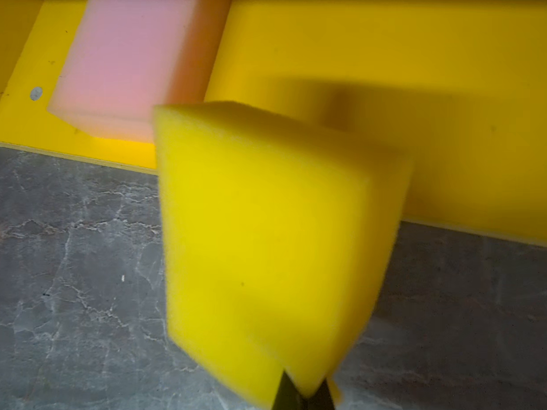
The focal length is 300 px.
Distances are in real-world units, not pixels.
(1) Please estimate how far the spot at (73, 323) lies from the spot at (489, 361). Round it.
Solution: approximately 22 cm
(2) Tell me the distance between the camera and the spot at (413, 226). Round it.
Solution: approximately 14 cm
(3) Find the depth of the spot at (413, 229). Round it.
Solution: approximately 14 cm
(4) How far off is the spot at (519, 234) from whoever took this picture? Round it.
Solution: approximately 12 cm
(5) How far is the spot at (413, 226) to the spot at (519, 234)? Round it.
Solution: approximately 4 cm
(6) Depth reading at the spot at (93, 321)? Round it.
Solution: approximately 18 cm
